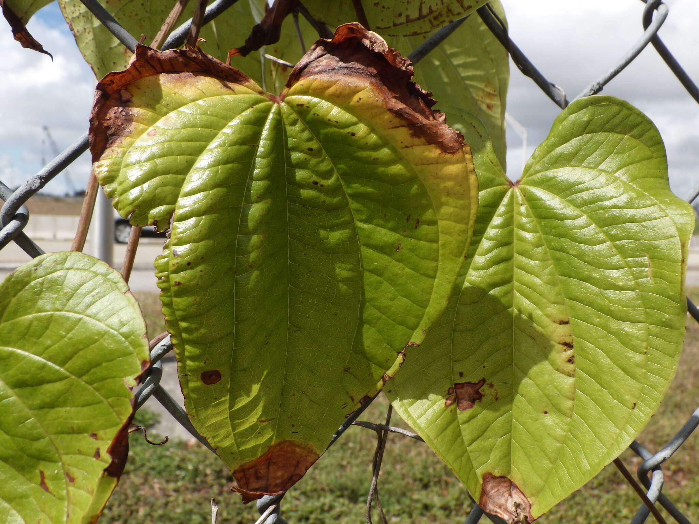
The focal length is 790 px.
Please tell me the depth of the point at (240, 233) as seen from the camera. 18.1 cm
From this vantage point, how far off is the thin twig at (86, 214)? 21.5 cm
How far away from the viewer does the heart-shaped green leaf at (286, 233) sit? 18.7 cm
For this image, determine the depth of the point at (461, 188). 18.3 cm
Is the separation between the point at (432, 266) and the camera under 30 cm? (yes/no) Yes
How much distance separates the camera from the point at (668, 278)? 20.9 cm
